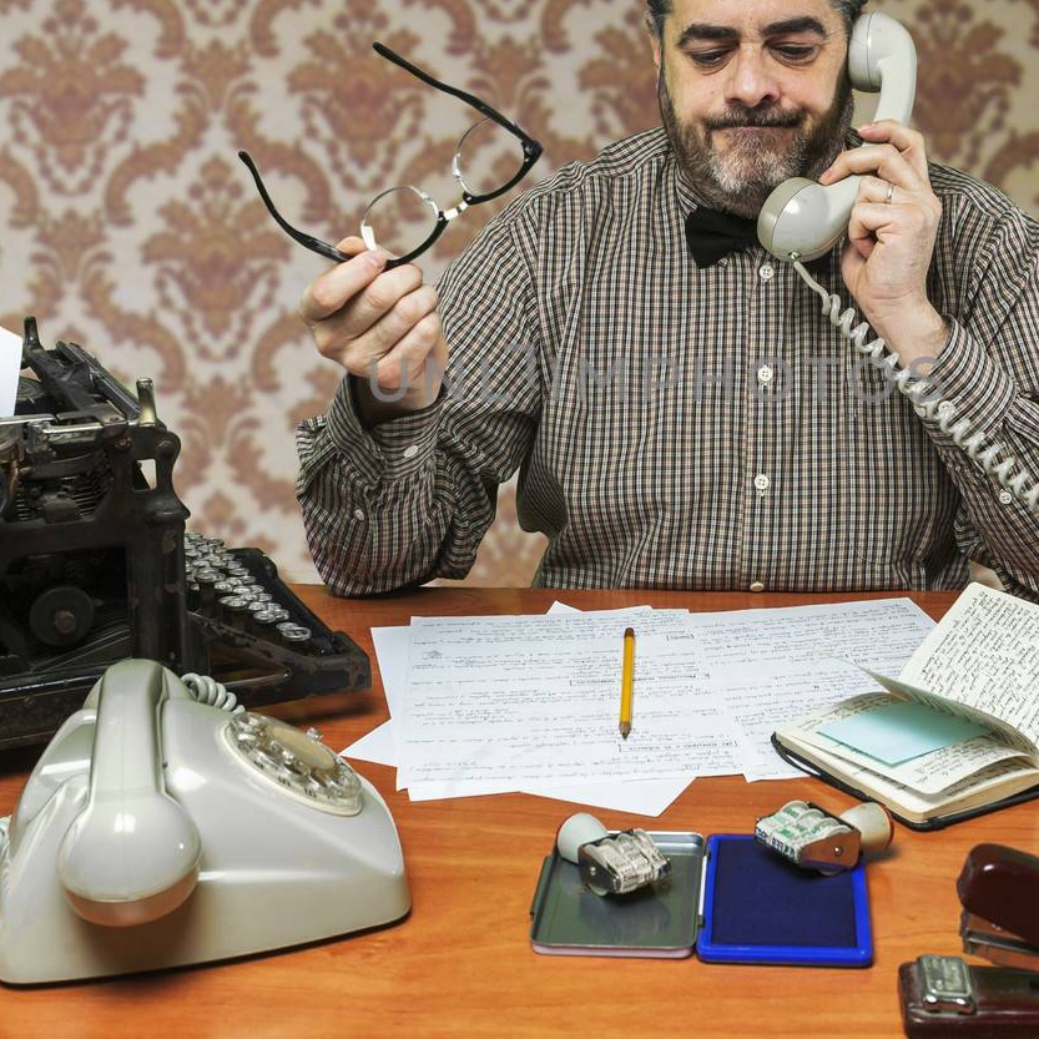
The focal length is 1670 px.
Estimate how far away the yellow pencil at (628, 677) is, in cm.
133.9
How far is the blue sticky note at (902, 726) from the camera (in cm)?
126.4
